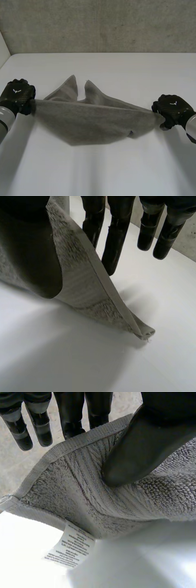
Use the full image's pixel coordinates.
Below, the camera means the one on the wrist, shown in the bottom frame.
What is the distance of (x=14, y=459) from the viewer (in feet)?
1.91

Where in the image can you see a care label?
(70,550)

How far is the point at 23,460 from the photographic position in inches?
23.40

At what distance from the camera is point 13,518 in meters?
0.48

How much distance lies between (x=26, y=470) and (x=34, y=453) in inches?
2.94

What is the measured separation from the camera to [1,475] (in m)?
0.58

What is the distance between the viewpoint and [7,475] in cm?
58.9

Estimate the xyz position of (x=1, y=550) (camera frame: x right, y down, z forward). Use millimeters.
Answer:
(-219, 137, 352)

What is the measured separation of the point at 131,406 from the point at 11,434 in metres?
0.49

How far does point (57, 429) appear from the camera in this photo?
60.7cm

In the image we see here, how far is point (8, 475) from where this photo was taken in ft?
1.94

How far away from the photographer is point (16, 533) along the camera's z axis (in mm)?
384

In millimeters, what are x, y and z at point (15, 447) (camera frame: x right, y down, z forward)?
(-300, -154, 573)

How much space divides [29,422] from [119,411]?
14.22 inches
